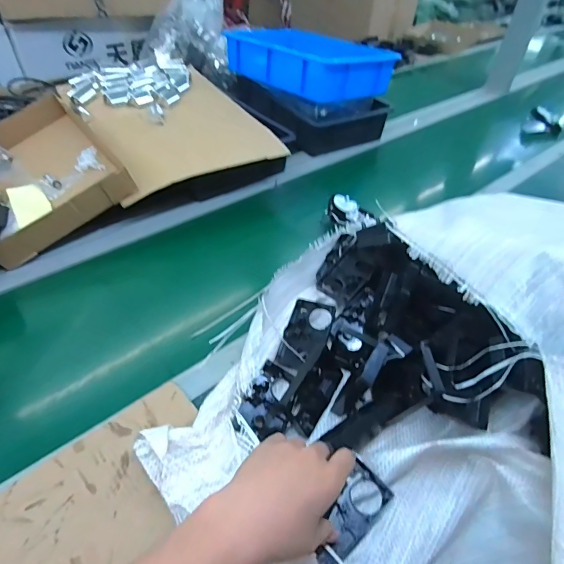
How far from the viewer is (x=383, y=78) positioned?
36.42 inches

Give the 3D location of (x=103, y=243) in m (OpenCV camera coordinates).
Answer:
(-0.334, -0.072, 0.721)

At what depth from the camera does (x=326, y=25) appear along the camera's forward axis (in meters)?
1.788

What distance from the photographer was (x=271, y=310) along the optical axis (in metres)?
0.567

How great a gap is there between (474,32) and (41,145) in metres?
1.990

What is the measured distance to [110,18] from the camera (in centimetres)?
103.8

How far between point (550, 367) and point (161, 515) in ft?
1.447

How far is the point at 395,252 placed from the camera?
1.895 ft

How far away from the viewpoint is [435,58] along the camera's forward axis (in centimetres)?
163.5

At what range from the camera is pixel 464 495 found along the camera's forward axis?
431 millimetres

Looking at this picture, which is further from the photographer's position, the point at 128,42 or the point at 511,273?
the point at 128,42

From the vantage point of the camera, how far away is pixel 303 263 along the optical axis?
0.624 m

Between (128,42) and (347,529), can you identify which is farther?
(128,42)

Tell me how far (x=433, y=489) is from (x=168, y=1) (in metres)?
1.286

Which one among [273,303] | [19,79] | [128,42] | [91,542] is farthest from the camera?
[128,42]

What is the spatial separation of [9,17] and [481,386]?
1266 millimetres

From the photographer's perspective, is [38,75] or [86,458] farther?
[38,75]

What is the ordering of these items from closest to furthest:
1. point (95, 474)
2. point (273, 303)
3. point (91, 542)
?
point (91, 542), point (95, 474), point (273, 303)

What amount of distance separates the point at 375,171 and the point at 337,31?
0.998m

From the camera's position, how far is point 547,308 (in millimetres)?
454

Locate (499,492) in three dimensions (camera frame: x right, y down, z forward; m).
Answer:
(0.255, 0.247, 0.452)

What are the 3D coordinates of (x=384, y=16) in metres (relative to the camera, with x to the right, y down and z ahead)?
(0.452, -1.173, 1.697)

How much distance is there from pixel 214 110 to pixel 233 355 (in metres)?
0.608
